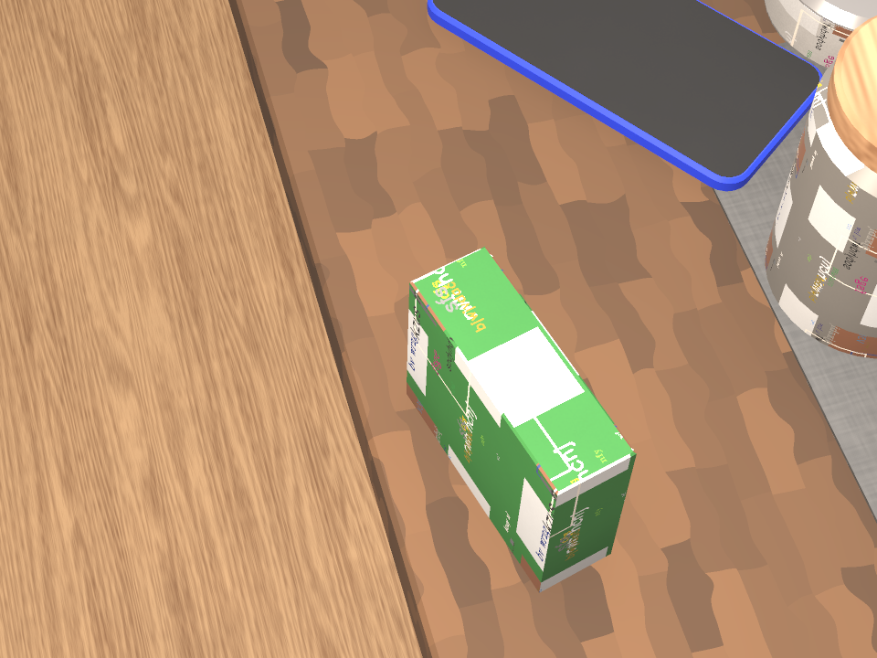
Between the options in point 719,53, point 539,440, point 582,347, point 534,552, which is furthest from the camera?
point 719,53

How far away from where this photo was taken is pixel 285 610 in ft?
4.498

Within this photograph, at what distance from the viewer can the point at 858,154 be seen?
0.595 meters

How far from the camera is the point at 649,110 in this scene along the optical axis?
2.388 ft

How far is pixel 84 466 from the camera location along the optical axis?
1.431 meters

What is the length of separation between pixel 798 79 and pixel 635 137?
0.244 feet

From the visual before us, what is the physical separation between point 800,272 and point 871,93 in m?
0.085

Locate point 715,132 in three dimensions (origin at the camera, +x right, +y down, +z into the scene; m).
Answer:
(0.111, -0.079, 0.723)

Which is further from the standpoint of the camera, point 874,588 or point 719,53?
point 719,53

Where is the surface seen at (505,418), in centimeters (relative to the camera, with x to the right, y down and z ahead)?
(2.1, 2.8, 57.4)

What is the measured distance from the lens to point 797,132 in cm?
73.5

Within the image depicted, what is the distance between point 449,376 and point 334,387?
87.4 centimetres

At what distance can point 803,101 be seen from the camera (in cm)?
73.2

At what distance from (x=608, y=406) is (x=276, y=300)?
880 mm

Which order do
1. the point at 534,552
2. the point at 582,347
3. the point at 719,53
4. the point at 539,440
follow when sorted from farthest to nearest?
1. the point at 719,53
2. the point at 582,347
3. the point at 534,552
4. the point at 539,440

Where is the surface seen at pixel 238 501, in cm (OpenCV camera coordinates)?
(-15.7, 13.6, 141.9)

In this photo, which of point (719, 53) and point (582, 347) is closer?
point (582, 347)

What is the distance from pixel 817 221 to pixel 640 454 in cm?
10.5

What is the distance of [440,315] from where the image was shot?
0.594 metres

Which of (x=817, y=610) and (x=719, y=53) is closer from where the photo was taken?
(x=817, y=610)

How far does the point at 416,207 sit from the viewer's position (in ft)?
2.331

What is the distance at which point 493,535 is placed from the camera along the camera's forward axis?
0.635m

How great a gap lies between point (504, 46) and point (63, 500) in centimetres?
78.6
